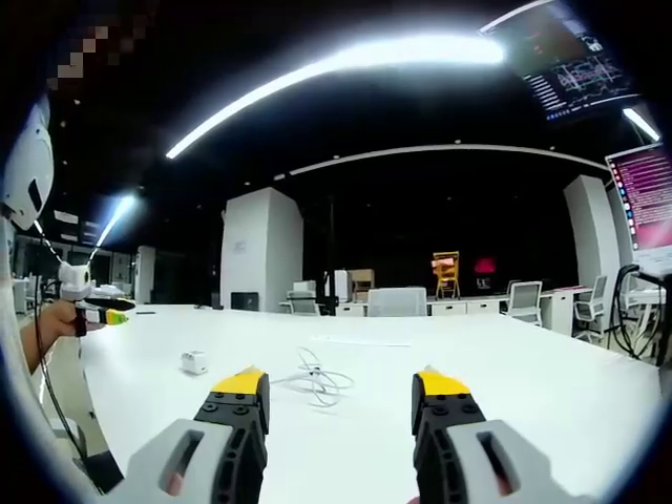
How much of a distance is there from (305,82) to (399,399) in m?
2.345

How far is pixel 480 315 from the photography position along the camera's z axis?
2.889 feet

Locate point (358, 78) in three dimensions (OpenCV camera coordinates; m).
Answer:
(0.188, -1.752, 1.505)

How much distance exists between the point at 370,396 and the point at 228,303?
341.4 centimetres

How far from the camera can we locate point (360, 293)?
10.888 ft

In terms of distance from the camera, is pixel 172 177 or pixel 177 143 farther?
pixel 172 177

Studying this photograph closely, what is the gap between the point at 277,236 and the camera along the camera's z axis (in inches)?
130.67

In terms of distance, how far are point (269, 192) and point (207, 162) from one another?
43.07 inches

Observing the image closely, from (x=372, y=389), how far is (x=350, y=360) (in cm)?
14.5

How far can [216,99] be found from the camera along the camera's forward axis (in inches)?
59.55

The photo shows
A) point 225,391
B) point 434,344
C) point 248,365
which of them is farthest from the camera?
point 434,344

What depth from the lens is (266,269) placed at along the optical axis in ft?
9.976

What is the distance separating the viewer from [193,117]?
1637 millimetres

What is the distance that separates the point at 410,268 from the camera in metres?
3.582

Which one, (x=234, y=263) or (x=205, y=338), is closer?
(x=205, y=338)

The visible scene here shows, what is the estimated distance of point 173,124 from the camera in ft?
5.335

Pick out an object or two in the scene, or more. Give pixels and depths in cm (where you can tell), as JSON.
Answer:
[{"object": "cable", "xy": [320, 383]}, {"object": "adapter", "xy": [194, 363], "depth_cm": 27.9}]

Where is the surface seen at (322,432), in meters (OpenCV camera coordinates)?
(-0.015, 0.162, 0.172)
